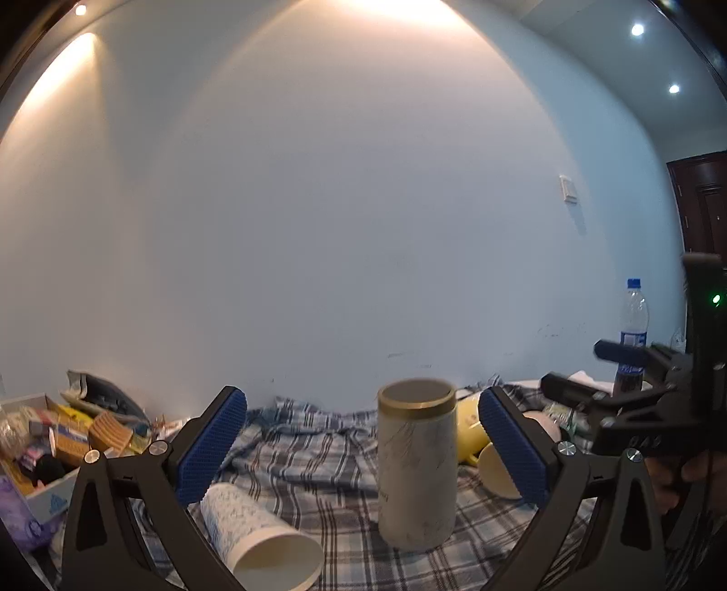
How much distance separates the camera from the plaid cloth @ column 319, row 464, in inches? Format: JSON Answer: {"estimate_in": 13.8}
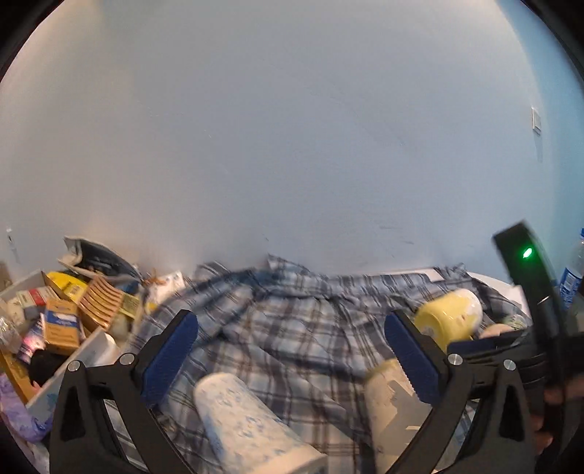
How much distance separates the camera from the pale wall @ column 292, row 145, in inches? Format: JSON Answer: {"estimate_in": 14.9}
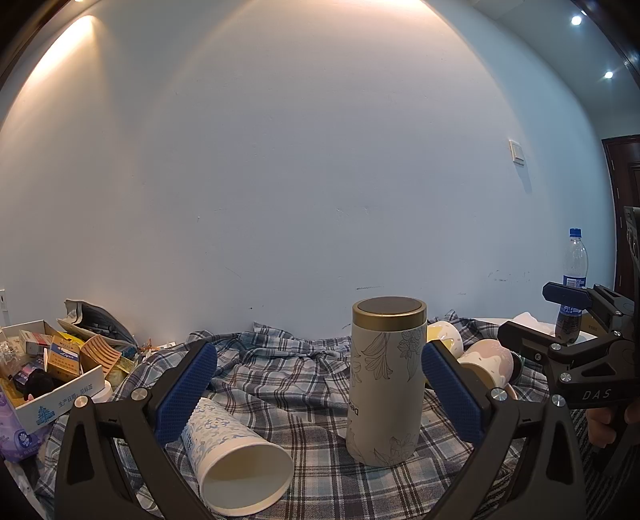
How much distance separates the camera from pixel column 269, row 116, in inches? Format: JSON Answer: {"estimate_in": 19.0}
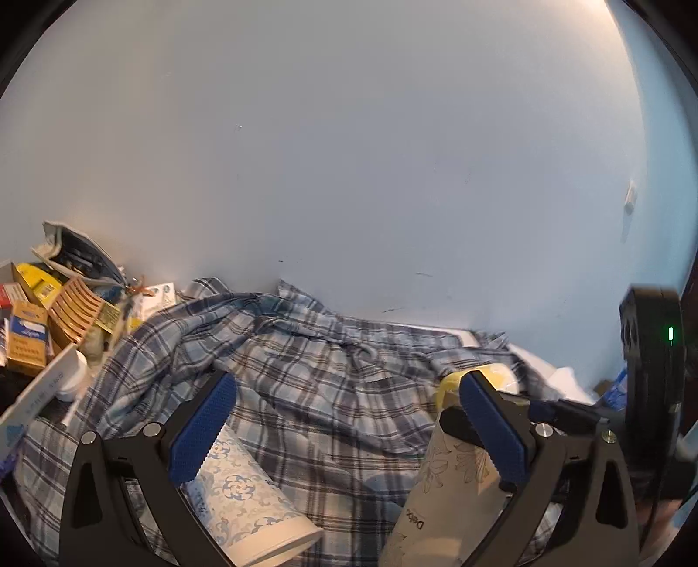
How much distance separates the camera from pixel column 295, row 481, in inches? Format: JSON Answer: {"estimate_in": 8.6}
